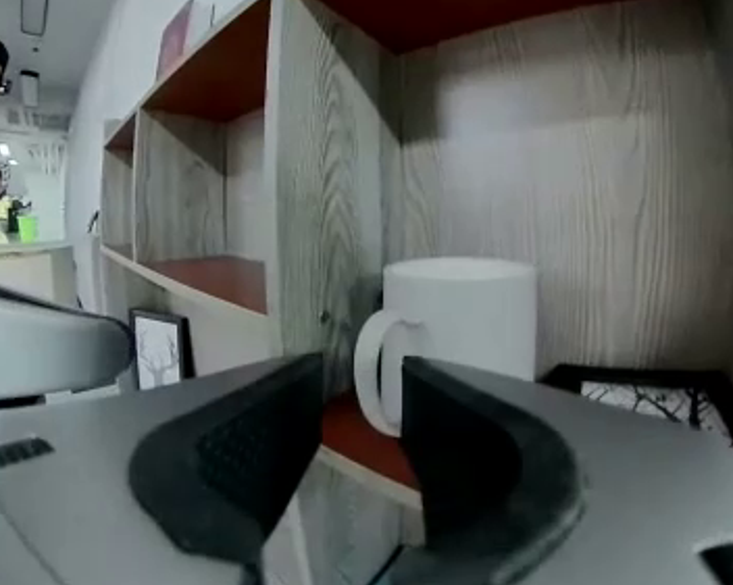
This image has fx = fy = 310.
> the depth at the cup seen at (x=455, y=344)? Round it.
14 cm
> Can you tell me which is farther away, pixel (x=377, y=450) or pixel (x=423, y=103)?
pixel (x=423, y=103)
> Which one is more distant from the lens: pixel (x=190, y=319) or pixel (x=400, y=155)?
pixel (x=190, y=319)
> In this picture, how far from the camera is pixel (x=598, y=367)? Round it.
19 cm
